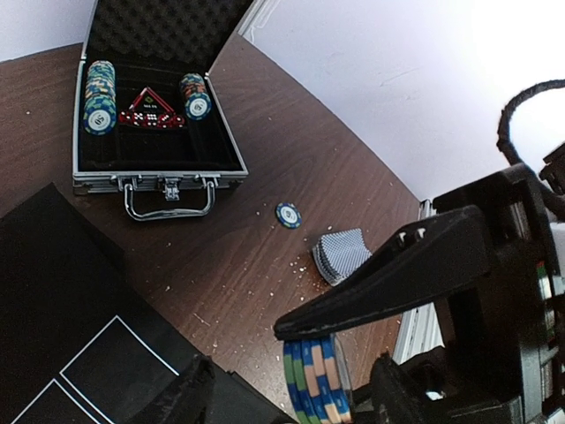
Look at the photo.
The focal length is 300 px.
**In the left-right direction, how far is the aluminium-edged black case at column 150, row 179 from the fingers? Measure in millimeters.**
I'd say 150 mm left.

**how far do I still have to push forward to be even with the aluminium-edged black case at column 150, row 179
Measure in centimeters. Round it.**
21 cm or so.

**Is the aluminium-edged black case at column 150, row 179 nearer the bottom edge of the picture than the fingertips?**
No.

